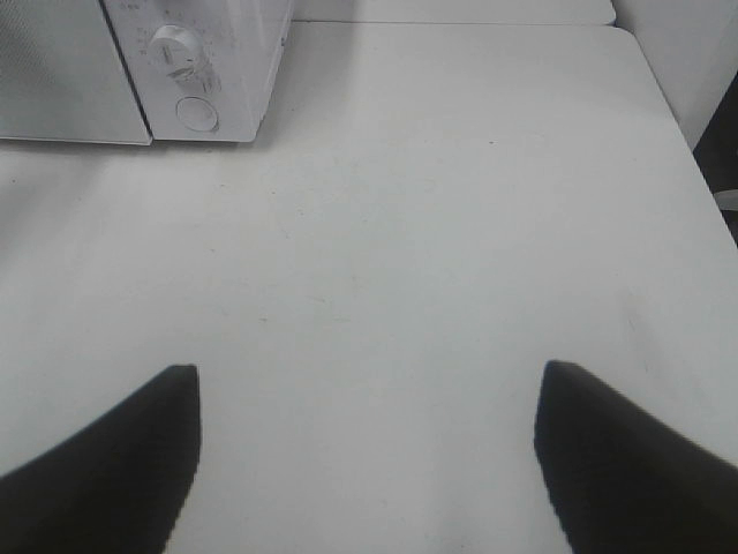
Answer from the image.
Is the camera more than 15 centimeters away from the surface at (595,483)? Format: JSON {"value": false}
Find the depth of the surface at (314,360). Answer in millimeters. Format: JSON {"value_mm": 394}
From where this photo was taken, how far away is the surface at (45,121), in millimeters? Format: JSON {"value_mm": 519}
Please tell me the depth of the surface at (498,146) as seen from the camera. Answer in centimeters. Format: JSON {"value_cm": 54.4}
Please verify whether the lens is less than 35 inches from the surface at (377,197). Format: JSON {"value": true}
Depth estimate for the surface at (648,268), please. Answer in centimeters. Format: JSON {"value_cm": 44.7}
